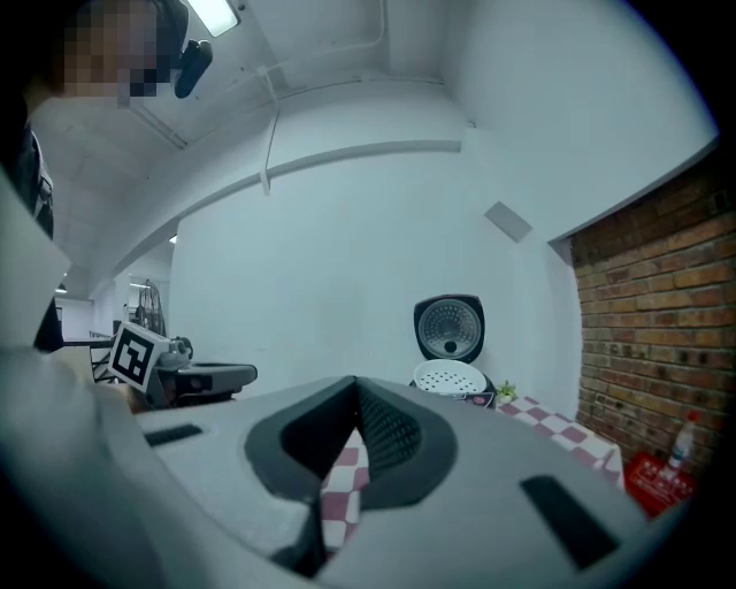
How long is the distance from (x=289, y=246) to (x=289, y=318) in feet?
1.212

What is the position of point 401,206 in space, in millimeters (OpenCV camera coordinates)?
(206, -445, 810)

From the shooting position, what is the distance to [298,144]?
86.3cm

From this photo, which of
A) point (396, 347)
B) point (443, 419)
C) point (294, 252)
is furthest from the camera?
point (294, 252)

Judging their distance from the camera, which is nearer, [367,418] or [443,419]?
[443,419]

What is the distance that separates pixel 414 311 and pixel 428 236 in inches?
15.11

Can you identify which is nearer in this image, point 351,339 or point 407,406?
point 407,406

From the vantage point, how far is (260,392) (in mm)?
792

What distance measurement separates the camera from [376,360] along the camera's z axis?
2.459 feet

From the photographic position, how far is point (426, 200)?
799 mm

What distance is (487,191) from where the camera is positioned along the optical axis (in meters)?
0.693

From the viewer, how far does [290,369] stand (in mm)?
788

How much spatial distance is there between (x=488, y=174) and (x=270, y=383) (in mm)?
1558

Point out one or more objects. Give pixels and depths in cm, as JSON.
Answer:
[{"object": "tray", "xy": [449, 376], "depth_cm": 54.5}]

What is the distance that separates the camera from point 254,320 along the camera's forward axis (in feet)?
2.744

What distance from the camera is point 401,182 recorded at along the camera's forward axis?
82.3 cm

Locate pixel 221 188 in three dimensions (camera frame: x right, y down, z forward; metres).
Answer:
(-0.983, -0.748, 0.906)

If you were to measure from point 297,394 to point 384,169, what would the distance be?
42.53 inches
